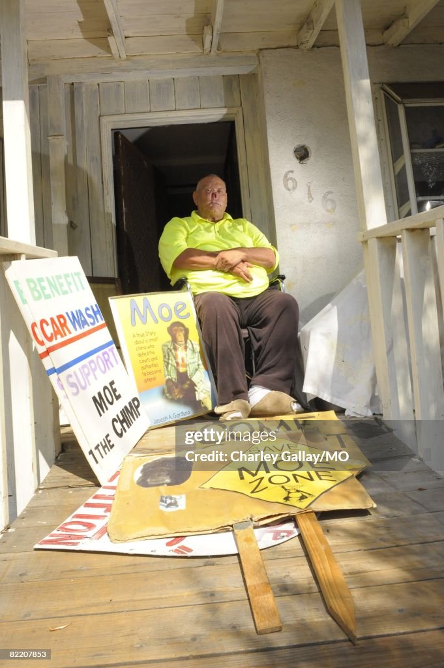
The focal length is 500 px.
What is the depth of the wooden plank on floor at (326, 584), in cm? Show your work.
Endpoints: (306, 513), (354, 642)
Real span ≈ 30.9 cm
Span in the image = √((354 − 306)² + (642 − 513)²) = 138 px
Depth = focal length × real span ÷ span in the image = 500 × 30.9 ÷ 138 = 112.0 cm
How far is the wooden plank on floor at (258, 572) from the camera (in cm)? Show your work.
Endpoints: (242, 523), (270, 633)
Real span ≈ 25.3 cm
Span in the image = √((270 − 242)² + (633 − 523)²) = 114 px
Depth = focal length × real span ÷ span in the image = 500 × 25.3 ÷ 114 = 111.0 cm
